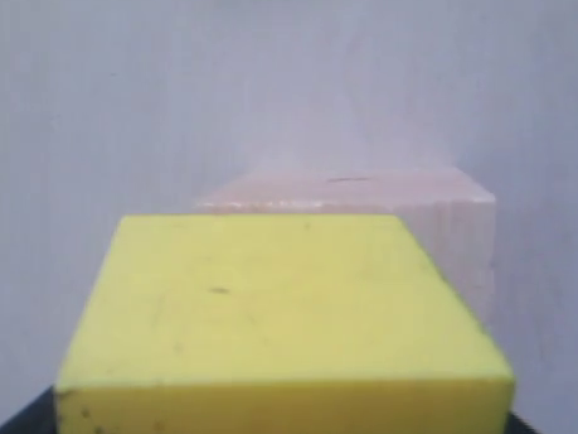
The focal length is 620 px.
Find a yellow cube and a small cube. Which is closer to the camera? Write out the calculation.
Yellow cube: at (285, 399), depth ≈ 7.4 cm
Small cube: at (446, 210), depth ≈ 15.2 cm
Compare the depths: 7.4 < 15.2
Answer: yellow cube
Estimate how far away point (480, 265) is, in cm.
15.4
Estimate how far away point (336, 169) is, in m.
0.233
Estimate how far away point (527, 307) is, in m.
0.234
